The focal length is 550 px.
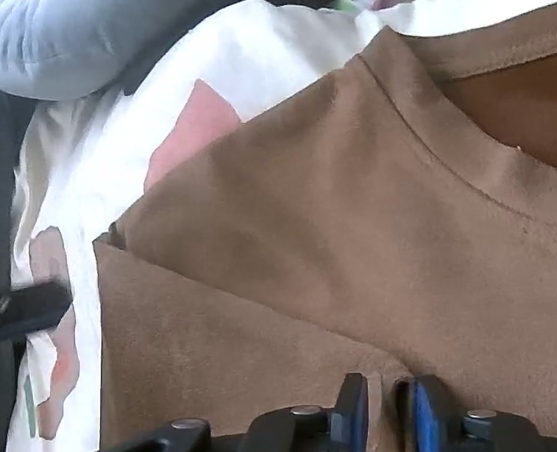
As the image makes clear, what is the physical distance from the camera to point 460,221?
0.17 meters

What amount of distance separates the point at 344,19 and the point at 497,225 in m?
0.17

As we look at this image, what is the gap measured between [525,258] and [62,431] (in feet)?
1.02

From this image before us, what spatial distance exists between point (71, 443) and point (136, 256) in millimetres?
143

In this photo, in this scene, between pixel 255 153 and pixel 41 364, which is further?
pixel 41 364

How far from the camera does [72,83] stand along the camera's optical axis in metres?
0.33

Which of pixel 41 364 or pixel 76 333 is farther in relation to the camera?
pixel 41 364

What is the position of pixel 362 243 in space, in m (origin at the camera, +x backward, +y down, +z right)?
(-0.196, 0.006, 0.030)

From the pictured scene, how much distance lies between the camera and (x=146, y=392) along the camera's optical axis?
23.8 cm

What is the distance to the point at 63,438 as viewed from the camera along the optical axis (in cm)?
32.7

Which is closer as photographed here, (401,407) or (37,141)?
(401,407)

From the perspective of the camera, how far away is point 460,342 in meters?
0.15

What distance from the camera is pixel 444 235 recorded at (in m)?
0.17

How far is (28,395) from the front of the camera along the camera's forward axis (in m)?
0.41

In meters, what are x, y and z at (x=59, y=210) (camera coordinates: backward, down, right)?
(-0.353, -0.012, -0.149)

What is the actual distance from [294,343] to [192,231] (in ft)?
0.26

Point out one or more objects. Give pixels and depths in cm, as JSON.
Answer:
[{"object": "brown T-shirt", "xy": [548, 237], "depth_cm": 14.7}, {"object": "grey neck pillow", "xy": [107, 2], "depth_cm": 29.7}]

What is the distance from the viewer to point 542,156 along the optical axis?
0.544 ft
